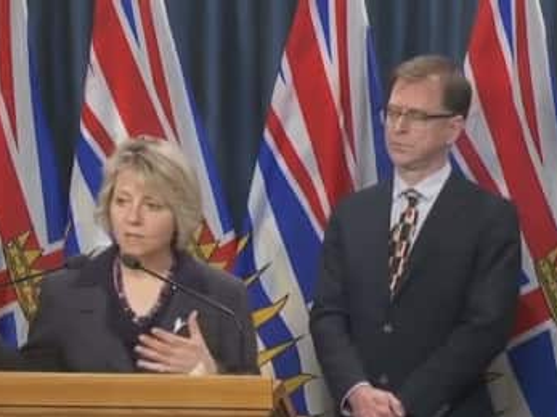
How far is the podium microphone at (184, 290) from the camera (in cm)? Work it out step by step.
Edge pixels: (119, 256), (235, 314)
Real size across the line of sight: about 25.2 cm
Size in the image = sqrt((235 - 119)^2 + (314 - 256)^2) = 130 px
Focal length: about 1950 px
Depth = focal length * real size / size in the image = 1950 * 25.2 / 130 = 378.0 cm
